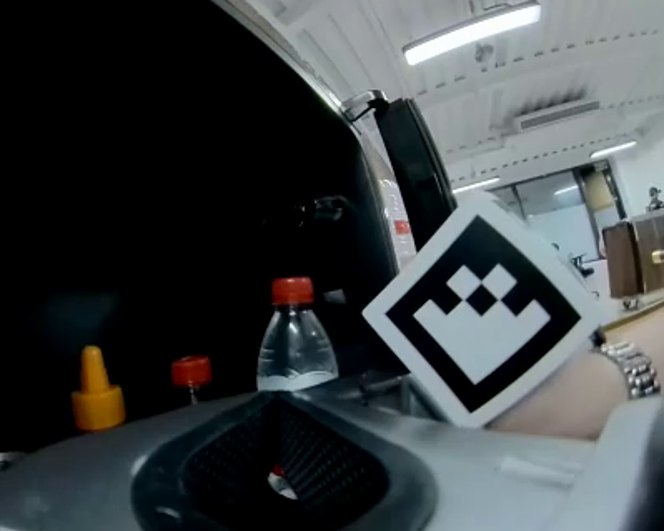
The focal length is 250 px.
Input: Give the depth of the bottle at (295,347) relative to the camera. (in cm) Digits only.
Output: 17.2
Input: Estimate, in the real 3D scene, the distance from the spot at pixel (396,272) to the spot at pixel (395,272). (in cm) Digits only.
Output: 0.3
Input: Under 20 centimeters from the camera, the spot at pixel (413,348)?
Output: yes
